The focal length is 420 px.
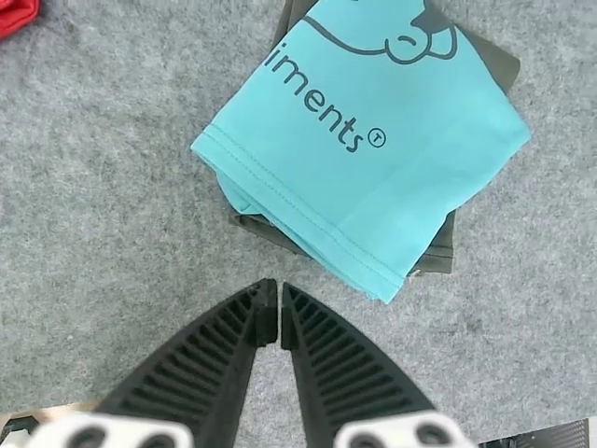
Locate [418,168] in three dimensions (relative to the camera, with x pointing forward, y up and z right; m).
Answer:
(0.253, 0.034, 0.067)

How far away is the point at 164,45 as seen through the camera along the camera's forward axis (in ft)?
0.831

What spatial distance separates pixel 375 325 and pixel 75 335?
0.654 ft

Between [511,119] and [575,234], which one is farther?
[575,234]

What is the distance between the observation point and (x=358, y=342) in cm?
10.5

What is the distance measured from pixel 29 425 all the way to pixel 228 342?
23.7cm

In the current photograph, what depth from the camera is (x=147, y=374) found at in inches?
3.55

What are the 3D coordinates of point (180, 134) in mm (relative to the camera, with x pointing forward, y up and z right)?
(261, 56, -79)

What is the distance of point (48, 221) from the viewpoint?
25.1 centimetres

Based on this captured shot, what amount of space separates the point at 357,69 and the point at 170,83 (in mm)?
113

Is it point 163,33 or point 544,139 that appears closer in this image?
point 163,33

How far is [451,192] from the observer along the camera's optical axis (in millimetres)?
253

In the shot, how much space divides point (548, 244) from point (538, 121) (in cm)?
9.5

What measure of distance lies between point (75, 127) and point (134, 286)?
0.332 feet

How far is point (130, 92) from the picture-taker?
0.252 m

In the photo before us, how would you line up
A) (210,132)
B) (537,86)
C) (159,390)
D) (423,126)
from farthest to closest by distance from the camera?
(537,86), (423,126), (210,132), (159,390)

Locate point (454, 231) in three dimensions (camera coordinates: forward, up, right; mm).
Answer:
(314, -5, 110)

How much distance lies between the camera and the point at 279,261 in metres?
0.285

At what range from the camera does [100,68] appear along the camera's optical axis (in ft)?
0.812

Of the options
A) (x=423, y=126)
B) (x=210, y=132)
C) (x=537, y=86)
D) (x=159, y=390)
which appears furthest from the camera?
(x=537, y=86)

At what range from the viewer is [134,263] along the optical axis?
0.264 metres

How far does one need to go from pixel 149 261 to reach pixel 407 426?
0.225 m

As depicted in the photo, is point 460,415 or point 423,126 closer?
point 423,126
